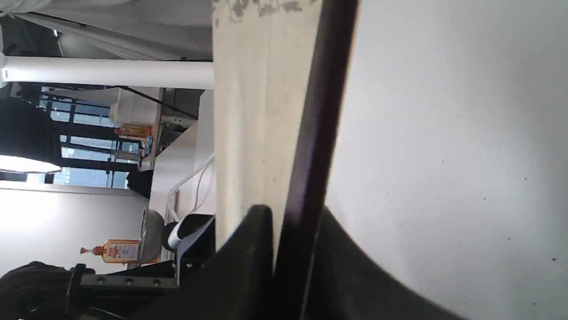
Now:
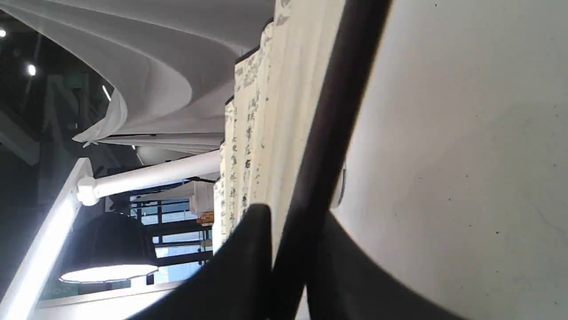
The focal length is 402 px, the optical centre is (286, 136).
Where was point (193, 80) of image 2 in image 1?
out of view
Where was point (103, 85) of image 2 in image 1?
out of view
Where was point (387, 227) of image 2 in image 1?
[369, 202]
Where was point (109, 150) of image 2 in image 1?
[26, 29]
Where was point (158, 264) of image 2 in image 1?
[61, 164]
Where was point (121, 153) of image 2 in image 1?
[39, 35]
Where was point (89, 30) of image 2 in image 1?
out of view
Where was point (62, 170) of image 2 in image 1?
out of view
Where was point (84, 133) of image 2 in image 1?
[0, 1]
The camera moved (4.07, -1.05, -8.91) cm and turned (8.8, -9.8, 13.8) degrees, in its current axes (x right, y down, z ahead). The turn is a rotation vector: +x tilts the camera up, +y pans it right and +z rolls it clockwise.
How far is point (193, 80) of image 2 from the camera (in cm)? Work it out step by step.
Match in image 1: out of view, so can't triangulate
Depth by eye ≈ 195.0 cm
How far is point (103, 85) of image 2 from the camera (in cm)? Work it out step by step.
Match in image 1: out of view, so can't triangulate
Depth by eye ≈ 520.7 cm
